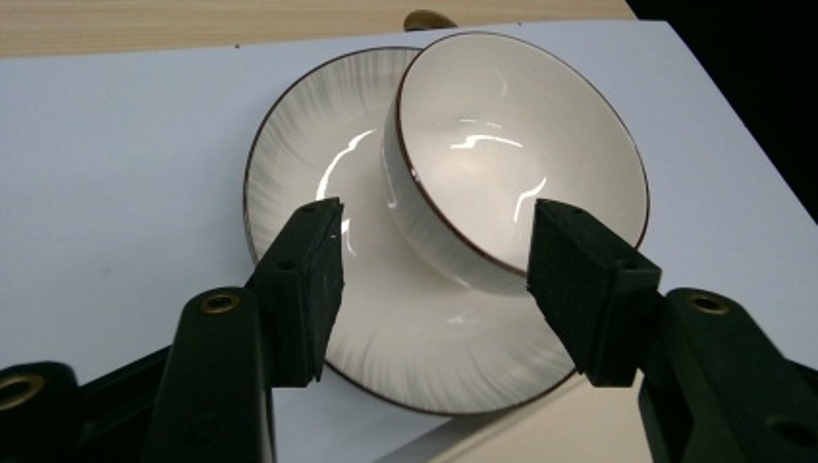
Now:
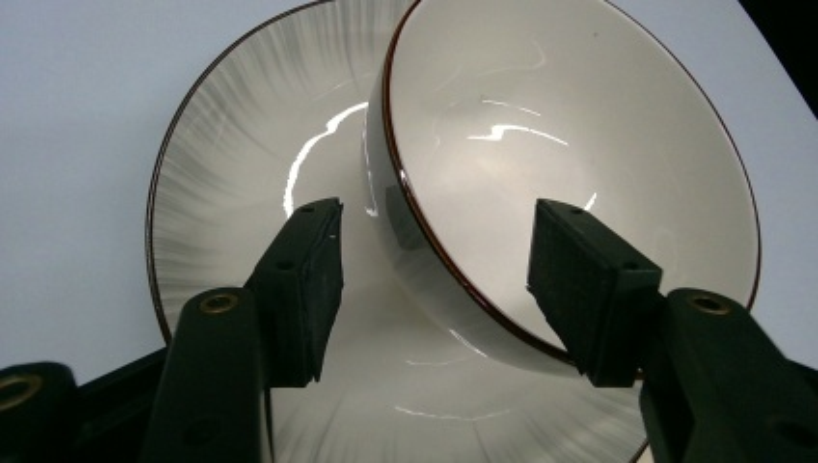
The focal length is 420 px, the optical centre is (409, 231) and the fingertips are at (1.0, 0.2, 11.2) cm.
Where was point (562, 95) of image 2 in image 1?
[517, 113]
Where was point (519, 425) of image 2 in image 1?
[501, 349]
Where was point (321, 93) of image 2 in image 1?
[342, 121]
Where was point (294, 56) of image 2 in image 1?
[323, 96]
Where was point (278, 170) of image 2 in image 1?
[315, 178]
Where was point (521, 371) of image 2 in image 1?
[504, 298]
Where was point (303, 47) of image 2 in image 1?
[329, 89]
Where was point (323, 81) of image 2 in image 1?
[343, 113]
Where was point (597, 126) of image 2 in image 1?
[544, 133]
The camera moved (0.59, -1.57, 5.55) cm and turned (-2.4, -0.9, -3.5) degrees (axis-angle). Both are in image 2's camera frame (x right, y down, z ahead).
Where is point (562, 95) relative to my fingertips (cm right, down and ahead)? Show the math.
In image 1: (517, 113)
Lens distortion: small
Without the rotation = (517, 113) rotated by (2.4, 0.9, 3.5) degrees = (533, 100)
Shift in x = 533 - 562 = -29 px
Pixels from centre = 533 - 409 = 124 px
Depth = (focal length * move right - pixels from centre * move ahead) / shift = (420 * 0.59 - 124 * 5.55) / (-29) = (247.8 - 688.2) / (-29) = -440.4 / (-29) = 15.2 cm
Right of the camera = (x - centre x) * depth / focal length = (562 - 409) * 15.2 / 420 = 5.5 cm
Down from the camera = (y - centre y) * depth / focal length = (95 - 231) * 15.2 / 420 = -4.9 cm
From the fingertips = (right, down, depth) - fingertips = (5.5, -4.9, 15.2) - (1.0, 0.2, 11.2) = (4.5, -5.1, 4.0) cm
Is that point where the fingertips would close? no
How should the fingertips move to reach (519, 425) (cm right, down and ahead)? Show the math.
In image 1: (501, 349)
Lens distortion: small
Without the rotation = (501, 349) rotated by (2.4, 0.9, 3.5) degrees = (500, 336)
Shift in y = 336 - 425 = -89 px
Pixels from centre = 336 - 231 = 105 px
Depth = (focal length * move down - pixels from centre * move ahead) / shift = (420 * (-1.57) - 105 * 5.55) / (-89) = (-659.4 - 582.75) / (-89) = -1242.15 / (-89) = 14.0 cm
Right of the camera = (x - centre x) * depth / focal length = (519 - 409) * 14.0 / 420 = 3.7 cm
Down from the camera = (y - centre y) * depth / focal length = (425 - 231) * 14.0 / 420 = 6.5 cm
From the fingertips = (right, down, depth) - fingertips = (3.7, 6.5, 14.0) - (1.0, 0.2, 11.2) = (2.7, 6.3, 2.8) cm
Is that point where the fingertips would close? no
